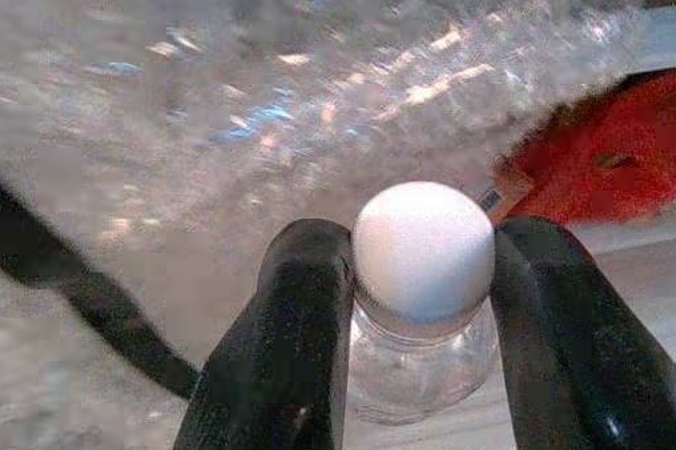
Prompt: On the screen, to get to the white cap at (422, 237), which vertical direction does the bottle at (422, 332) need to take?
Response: Up.

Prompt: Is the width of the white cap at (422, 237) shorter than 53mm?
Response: Yes.

